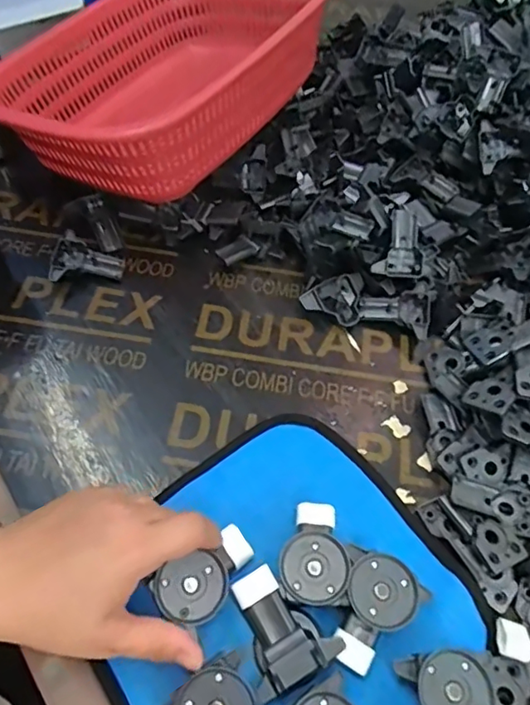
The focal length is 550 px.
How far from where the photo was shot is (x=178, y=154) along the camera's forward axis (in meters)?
0.437

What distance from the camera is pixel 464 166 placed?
55.7 cm

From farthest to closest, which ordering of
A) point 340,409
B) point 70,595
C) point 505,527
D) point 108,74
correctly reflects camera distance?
point 108,74 > point 340,409 > point 505,527 > point 70,595

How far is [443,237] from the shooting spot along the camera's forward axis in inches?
20.59

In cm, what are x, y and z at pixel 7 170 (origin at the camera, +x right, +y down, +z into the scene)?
(-27.0, -19.1, 56.6)

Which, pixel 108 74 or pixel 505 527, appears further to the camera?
pixel 108 74

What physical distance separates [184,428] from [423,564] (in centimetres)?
19.0

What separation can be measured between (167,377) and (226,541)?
5.50 inches

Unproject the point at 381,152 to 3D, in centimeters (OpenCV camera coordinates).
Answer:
(11.8, -20.3, 55.0)

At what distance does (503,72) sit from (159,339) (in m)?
0.429

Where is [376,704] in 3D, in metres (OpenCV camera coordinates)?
(0.066, 0.206, 0.324)

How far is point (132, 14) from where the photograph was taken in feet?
1.909

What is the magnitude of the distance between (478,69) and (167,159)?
13.53 inches

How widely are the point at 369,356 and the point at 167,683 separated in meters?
0.275

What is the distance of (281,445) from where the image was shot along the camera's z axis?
16.05 inches

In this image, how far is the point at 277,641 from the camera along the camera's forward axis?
32.0 cm

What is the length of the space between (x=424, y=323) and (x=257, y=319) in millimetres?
141

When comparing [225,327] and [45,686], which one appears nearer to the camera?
[45,686]

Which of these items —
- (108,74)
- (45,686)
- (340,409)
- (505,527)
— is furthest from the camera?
(108,74)

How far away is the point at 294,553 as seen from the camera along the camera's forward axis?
1.131 ft

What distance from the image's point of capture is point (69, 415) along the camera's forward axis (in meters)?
0.410

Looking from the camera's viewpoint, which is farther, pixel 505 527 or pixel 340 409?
pixel 340 409

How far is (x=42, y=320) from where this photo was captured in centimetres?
45.5
